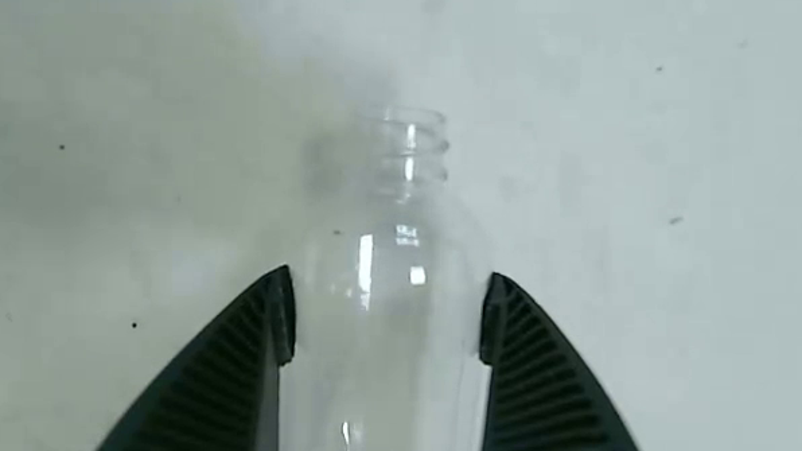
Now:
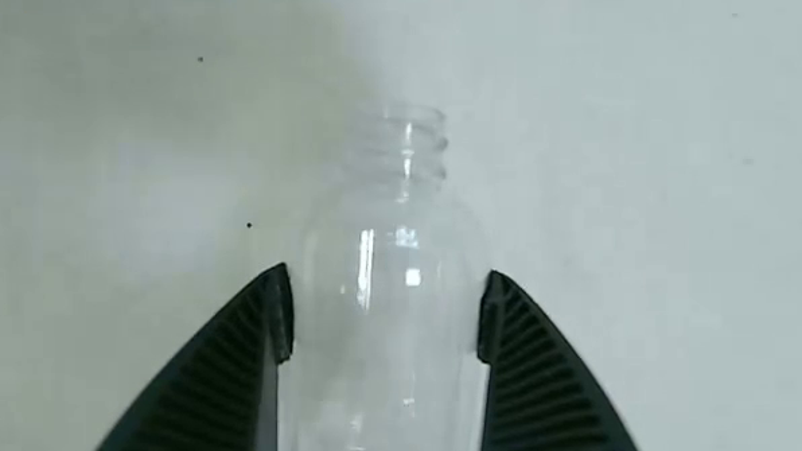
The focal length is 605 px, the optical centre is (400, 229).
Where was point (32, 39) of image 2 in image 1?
out of view
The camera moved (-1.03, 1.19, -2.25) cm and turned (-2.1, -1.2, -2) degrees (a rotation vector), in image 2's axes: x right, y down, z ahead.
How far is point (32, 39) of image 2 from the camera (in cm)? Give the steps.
In image 1: out of view, so can't triangulate
Depth ≈ 14.3 cm
